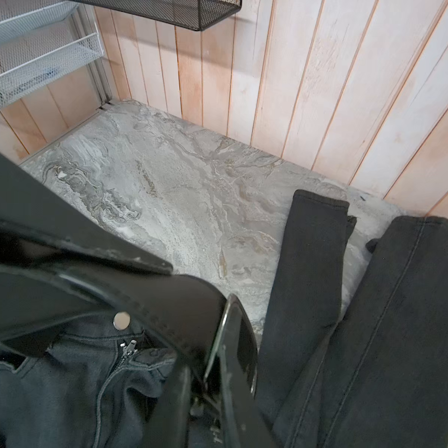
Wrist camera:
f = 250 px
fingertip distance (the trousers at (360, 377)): 306 mm
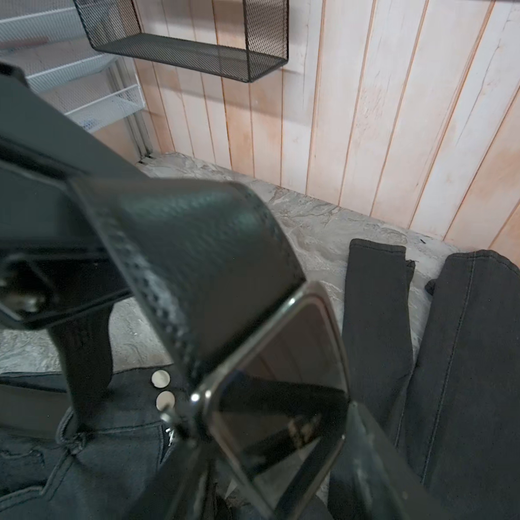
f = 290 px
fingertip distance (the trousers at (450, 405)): 339 mm
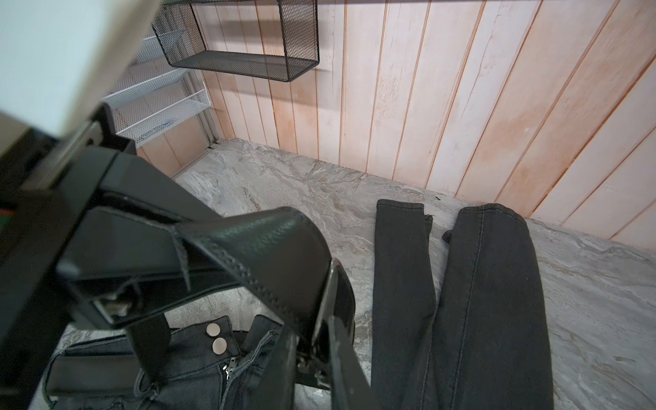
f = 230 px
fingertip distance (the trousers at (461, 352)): 322 mm
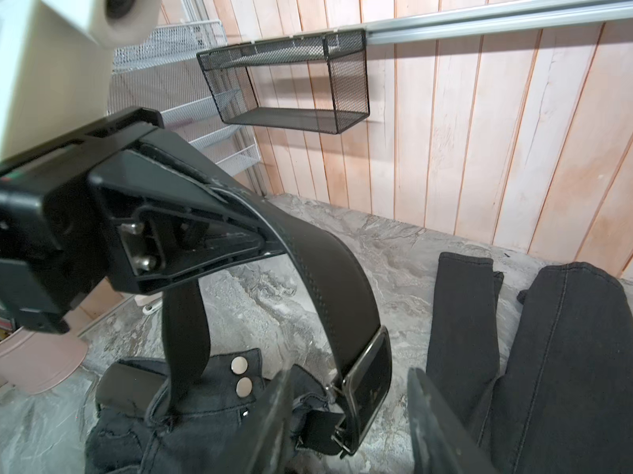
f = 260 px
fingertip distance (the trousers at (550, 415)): 352 mm
